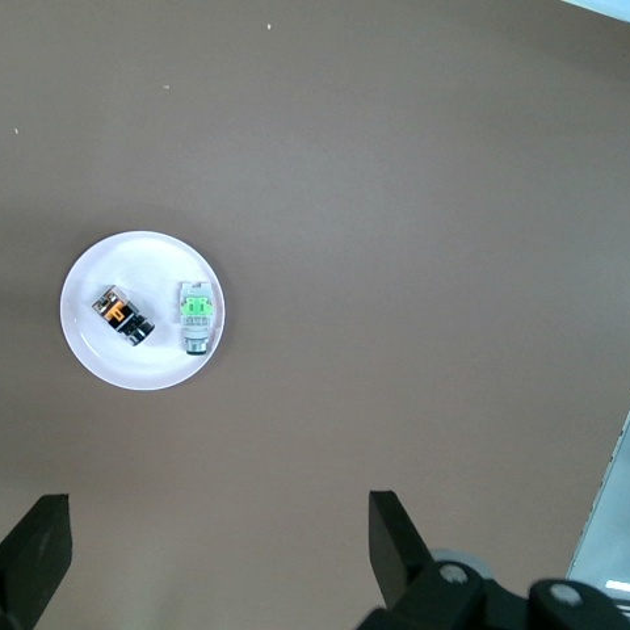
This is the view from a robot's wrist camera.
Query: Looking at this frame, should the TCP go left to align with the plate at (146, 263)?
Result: yes
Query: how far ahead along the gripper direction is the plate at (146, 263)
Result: 42.7 centimetres
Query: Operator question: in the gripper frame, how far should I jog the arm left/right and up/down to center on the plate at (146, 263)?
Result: left by 10.6 centimetres and up by 7.2 centimetres
